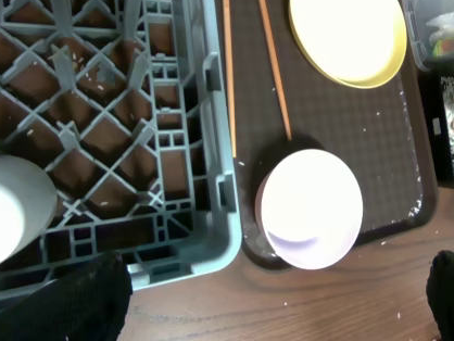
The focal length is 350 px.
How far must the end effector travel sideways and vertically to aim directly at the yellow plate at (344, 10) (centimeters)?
9.4 to the right, 2.8 up
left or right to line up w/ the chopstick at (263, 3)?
left
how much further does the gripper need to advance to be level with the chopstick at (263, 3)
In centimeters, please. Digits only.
37.4
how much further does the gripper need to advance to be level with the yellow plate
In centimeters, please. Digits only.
43.0
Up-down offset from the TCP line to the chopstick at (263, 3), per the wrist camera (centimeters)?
4.0 up
